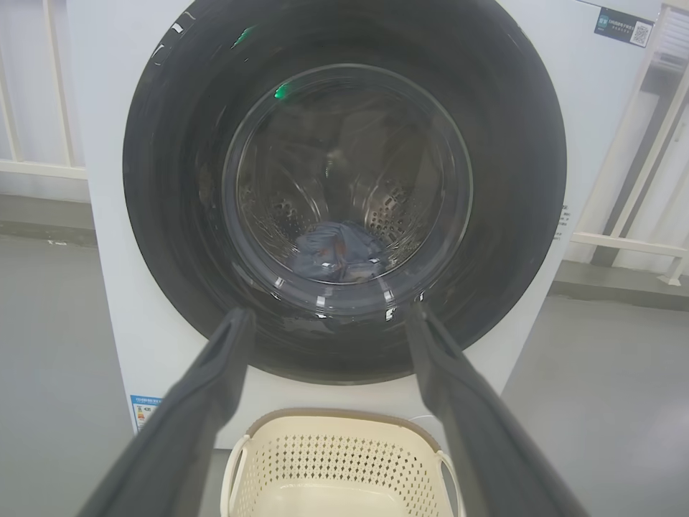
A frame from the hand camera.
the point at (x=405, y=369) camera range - 0.470 m
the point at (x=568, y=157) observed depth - 0.418 m
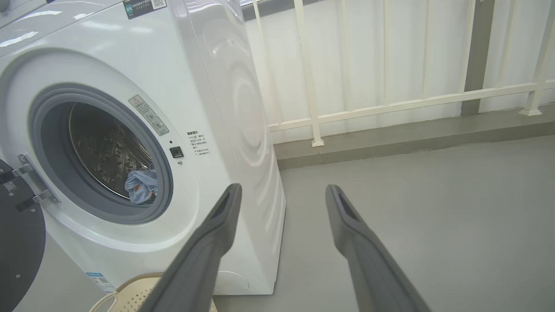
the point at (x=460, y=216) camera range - 0.702 m
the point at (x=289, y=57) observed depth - 1.239 m
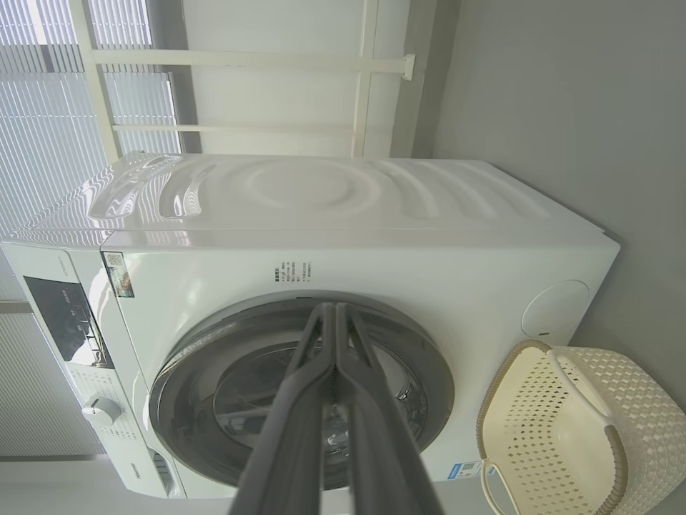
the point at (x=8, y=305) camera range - 1.571 m
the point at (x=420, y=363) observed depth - 0.508 m
